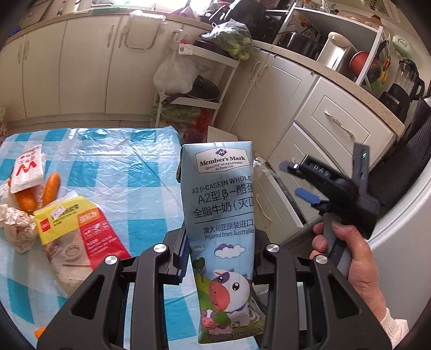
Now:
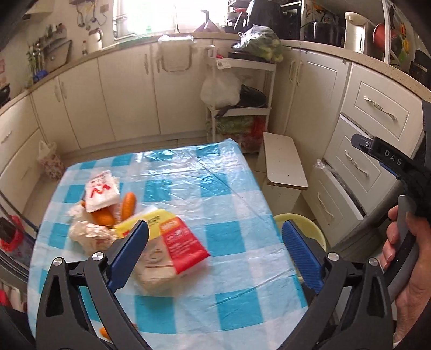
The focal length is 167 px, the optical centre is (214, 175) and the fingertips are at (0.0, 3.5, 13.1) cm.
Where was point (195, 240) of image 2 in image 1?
[115, 237]
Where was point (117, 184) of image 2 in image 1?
[44, 161]
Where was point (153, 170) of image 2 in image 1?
[83, 150]
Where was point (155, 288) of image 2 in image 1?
[74, 290]
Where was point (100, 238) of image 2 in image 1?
[19, 226]
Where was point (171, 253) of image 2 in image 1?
[88, 251]
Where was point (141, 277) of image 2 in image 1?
[59, 277]
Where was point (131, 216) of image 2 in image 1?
[53, 202]
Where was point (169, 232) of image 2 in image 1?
[87, 225]
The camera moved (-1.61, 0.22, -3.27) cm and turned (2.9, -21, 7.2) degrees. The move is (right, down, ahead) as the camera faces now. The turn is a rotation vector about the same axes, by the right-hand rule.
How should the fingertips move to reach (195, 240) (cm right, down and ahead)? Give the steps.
Same point in image 1: (115, 237)
Lens distortion: too large to triangulate
Depth by eye ≈ 22.0 cm
Right of the camera ≈ -2.6 cm
Down from the camera ≈ 9.2 cm
Offset = (right, down, depth) - fingertips = (-2.6, 9.2, 22.0) - (0.0, 3.5, 13.1) = (-2.6, 5.7, 8.9) cm
Is that point where the fingertips would close? no
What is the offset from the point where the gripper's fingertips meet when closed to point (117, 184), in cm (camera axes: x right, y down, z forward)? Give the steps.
Same point in image 1: (44, 161)
Lens distortion: too large to triangulate
Depth by eye ≈ 28.7 cm
Right of the camera ≈ -18.9 cm
Down from the camera ≈ 1.7 cm
Offset = (right, down, depth) - fingertips = (-18.9, 1.7, 28.7) - (0.0, 3.5, 13.1) = (-18.9, -1.8, 15.6) cm
Is that point where the fingertips would close? no
